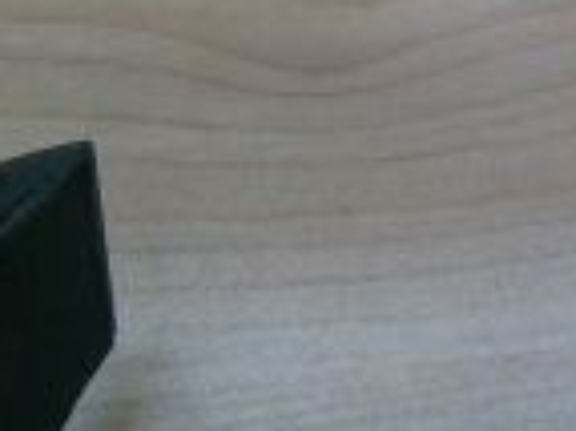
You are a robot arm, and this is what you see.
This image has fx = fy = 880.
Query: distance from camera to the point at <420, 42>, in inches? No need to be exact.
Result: 6 inches.
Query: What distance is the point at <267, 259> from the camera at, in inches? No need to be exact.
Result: The camera is 5 inches from the point at <267, 259>.
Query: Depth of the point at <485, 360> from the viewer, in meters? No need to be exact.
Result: The point at <485, 360> sits about 0.11 meters away.
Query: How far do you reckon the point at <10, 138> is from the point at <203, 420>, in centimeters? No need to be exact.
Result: Somewhere around 5 centimeters.
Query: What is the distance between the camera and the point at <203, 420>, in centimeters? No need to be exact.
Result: That's 11 centimeters.
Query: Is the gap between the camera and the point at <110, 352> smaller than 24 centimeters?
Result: yes
